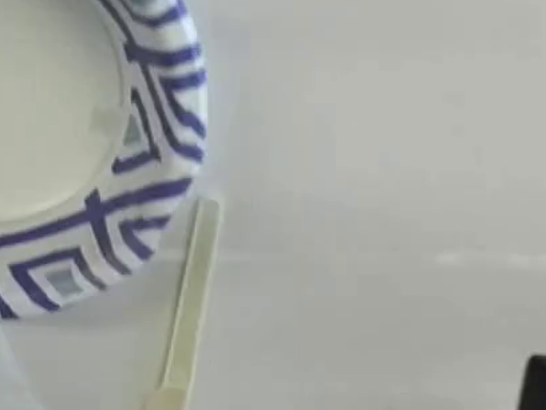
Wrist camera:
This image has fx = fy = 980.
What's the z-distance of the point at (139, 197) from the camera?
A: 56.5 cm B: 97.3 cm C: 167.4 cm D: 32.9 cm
D
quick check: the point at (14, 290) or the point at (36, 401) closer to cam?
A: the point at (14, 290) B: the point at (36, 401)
A
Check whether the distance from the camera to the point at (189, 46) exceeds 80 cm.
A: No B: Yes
A
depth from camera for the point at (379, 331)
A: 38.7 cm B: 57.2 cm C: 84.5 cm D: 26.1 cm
A
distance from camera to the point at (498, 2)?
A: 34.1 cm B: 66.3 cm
A
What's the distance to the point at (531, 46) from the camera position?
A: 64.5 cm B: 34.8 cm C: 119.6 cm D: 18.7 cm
B
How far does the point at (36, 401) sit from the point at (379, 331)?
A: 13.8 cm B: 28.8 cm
A
